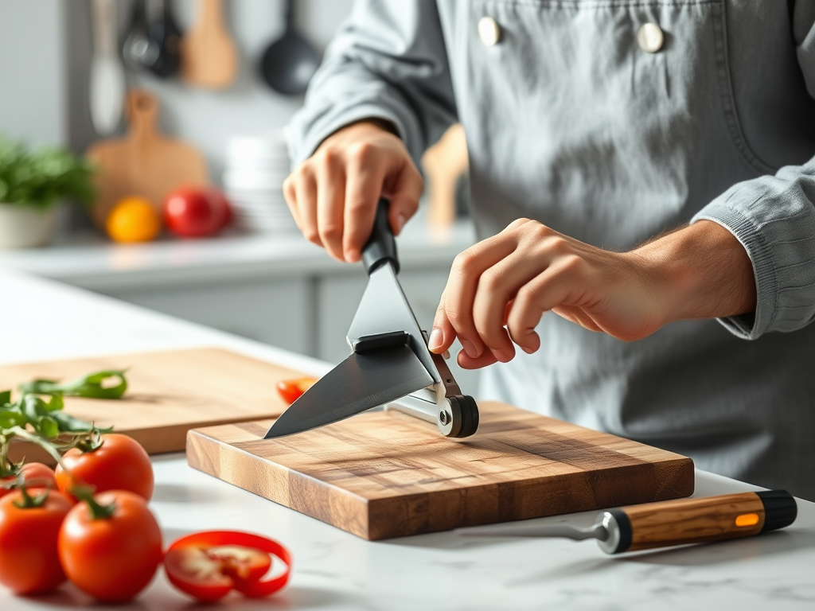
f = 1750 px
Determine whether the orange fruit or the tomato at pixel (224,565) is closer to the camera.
tomato
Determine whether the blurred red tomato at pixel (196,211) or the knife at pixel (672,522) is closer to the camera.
knife
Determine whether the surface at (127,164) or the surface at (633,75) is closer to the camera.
surface at (633,75)
